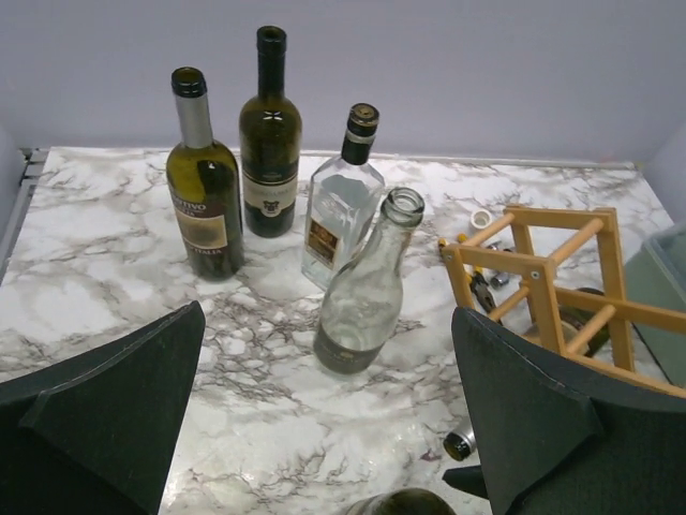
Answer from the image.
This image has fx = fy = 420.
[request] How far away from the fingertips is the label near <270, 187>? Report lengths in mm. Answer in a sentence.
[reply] That's about 410 millimeters.
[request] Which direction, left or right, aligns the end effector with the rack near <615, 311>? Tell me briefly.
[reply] Should be right.
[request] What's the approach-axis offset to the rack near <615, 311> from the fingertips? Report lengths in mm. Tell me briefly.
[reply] 175 millimeters or so.
